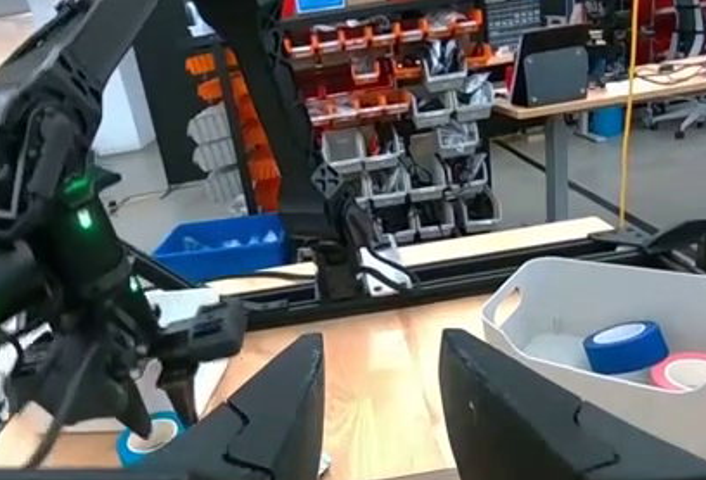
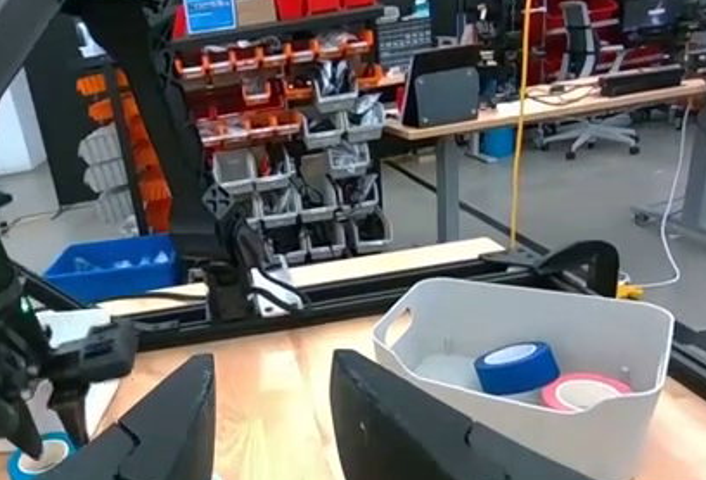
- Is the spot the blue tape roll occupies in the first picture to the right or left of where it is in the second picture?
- right
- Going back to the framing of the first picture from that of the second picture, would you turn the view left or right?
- left
